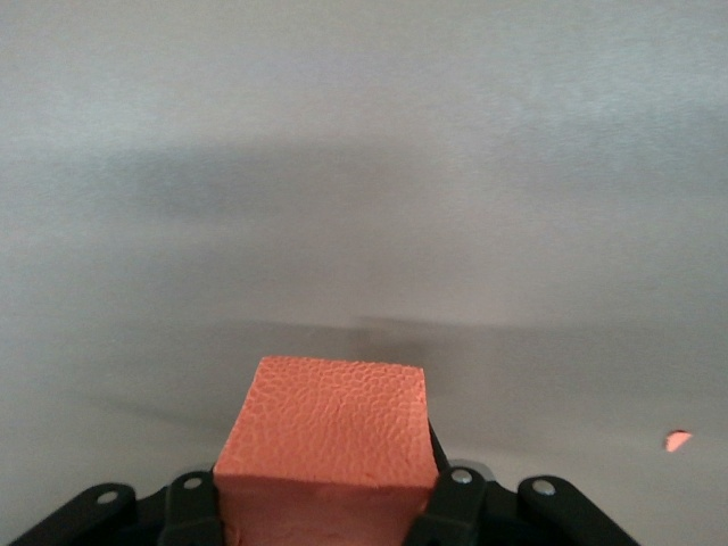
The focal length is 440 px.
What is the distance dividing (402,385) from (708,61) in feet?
0.540

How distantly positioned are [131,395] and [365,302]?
0.137 metres

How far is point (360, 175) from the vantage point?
0.188 m

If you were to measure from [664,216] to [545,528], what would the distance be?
0.143 metres

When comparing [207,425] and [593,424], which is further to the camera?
[207,425]

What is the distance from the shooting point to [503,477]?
22.4 cm

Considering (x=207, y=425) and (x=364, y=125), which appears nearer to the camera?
(x=364, y=125)

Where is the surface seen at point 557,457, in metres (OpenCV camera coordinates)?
(0.095, 0.091, 0.217)

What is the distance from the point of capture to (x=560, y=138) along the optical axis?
0.576 ft

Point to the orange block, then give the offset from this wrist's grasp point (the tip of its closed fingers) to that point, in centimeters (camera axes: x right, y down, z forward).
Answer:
[324,438], offset (-0.1, -1.3, -3.7)

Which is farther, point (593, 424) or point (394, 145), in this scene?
point (593, 424)

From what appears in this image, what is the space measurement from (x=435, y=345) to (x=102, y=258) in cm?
16.4

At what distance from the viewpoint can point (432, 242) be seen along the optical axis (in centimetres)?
19.3

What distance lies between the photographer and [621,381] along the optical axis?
7.97 inches

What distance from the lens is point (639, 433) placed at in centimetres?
20.9

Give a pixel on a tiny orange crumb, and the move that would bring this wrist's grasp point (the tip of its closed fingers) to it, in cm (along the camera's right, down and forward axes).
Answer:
[678,440], offset (15.9, 1.9, 4.4)

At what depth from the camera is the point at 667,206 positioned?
0.179m

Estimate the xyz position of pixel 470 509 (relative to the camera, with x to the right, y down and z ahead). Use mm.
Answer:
(24, 54, 100)

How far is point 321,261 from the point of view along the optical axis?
7.90 inches
